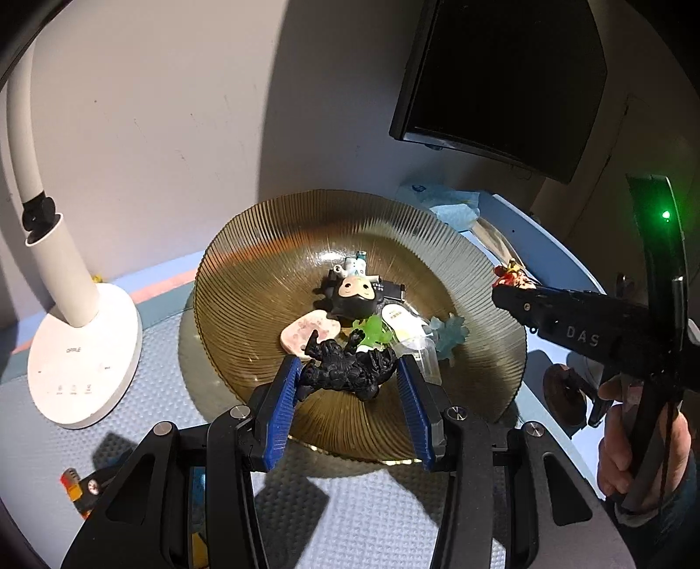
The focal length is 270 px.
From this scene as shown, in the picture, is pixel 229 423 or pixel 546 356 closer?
pixel 229 423

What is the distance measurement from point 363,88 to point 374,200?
145 millimetres

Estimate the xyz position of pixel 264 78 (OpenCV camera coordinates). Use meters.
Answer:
(-0.081, -0.209, 0.191)

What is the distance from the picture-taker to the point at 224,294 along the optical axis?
0.193m

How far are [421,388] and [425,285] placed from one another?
22.4 centimetres

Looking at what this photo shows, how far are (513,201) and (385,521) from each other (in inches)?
37.63

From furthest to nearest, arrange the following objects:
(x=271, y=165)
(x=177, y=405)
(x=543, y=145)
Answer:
(x=543, y=145) > (x=271, y=165) > (x=177, y=405)

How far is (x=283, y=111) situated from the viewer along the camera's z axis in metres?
0.231

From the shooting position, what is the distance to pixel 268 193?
0.296m

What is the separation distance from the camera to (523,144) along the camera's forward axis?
1.087 ft

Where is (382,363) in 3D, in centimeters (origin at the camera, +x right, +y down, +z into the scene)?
(1.5, 3.1, 11.4)

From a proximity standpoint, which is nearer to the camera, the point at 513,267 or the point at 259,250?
the point at 513,267

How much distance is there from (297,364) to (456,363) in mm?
168

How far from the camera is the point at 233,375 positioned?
0.488 feet

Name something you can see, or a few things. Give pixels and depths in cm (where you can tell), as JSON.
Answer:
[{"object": "white desk lamp", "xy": [78, 363]}, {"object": "ribbed amber glass bowl", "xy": [262, 262]}, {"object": "black-and-white toy", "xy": [354, 293], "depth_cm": 23.1}]

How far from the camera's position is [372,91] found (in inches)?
10.31

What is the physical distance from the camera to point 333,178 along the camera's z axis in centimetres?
33.5

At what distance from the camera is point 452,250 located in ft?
0.934
